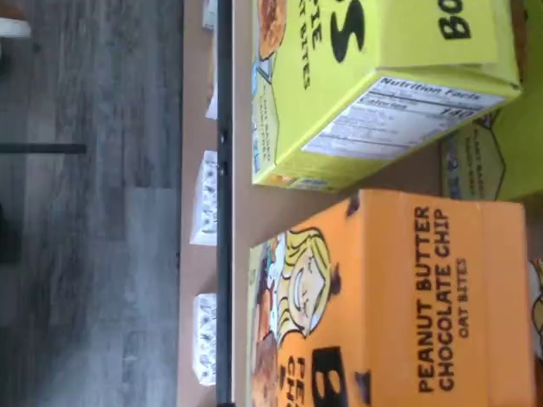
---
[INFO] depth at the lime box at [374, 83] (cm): 15
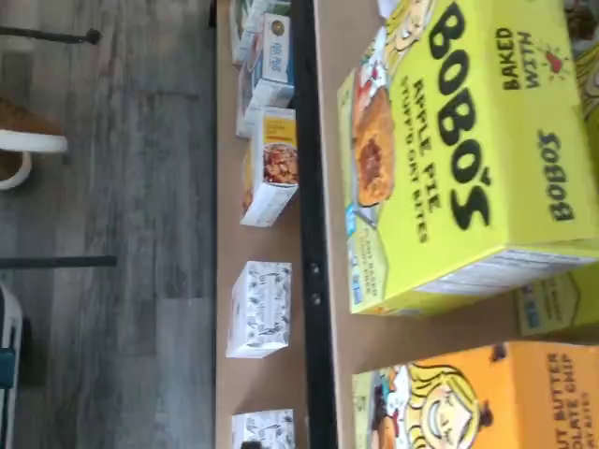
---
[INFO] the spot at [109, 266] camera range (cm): 102
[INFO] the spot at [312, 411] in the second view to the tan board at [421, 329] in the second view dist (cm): 9
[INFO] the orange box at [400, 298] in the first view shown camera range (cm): 13
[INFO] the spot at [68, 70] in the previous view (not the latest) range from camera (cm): 101
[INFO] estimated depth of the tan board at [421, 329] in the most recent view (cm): 35
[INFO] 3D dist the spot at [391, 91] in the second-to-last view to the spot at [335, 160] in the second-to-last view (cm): 7
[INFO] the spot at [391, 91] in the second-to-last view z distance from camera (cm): 16
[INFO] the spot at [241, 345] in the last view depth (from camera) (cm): 81
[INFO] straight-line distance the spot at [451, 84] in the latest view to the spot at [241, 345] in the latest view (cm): 63
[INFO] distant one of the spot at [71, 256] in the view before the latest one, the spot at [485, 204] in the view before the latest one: spot at [71, 256] in the view before the latest one
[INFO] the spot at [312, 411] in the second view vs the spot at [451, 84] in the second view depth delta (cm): 13
